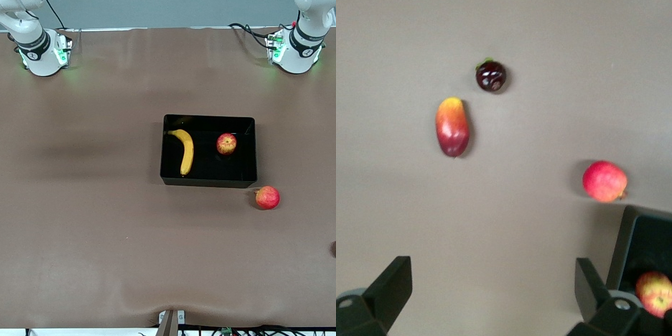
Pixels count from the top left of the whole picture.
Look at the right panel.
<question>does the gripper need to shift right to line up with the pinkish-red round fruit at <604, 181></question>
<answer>yes</answer>
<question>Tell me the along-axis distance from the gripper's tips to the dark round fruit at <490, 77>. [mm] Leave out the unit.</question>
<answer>387</answer>
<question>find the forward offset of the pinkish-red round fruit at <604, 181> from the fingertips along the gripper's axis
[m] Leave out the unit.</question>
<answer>0.332</answer>
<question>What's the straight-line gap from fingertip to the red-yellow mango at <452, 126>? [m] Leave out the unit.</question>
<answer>0.425</answer>
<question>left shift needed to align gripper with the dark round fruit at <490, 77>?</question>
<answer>yes</answer>
